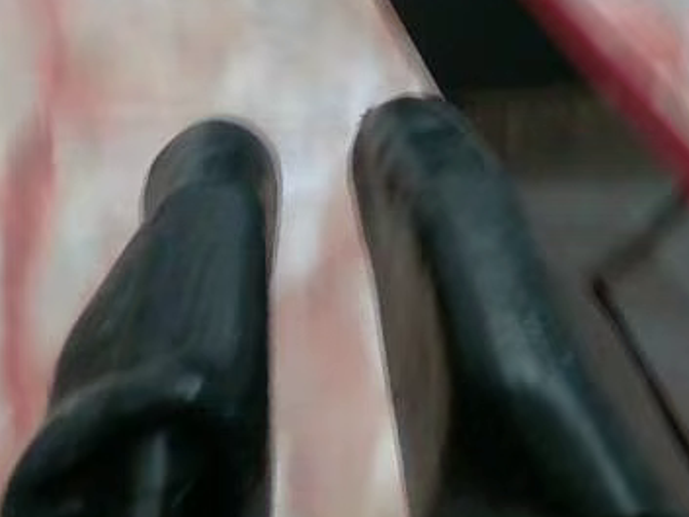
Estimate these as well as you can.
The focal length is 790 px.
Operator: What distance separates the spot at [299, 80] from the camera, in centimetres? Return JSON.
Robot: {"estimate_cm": 28.2}
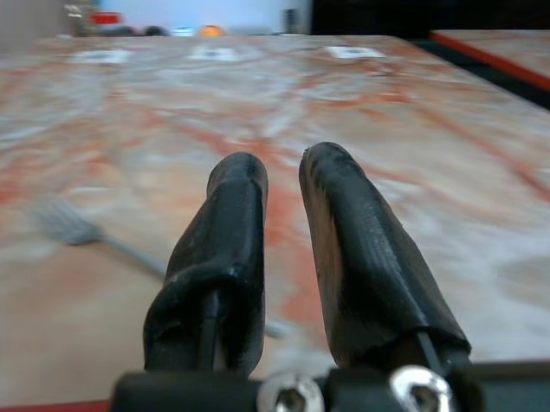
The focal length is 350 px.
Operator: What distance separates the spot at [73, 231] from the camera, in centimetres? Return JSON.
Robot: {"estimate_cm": 23.7}
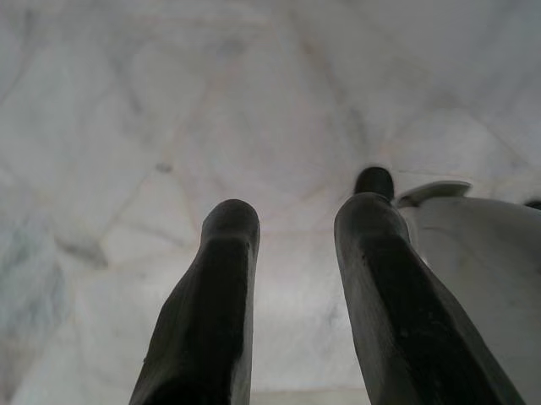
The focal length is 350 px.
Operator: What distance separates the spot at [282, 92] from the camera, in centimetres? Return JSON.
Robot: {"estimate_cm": 58.1}
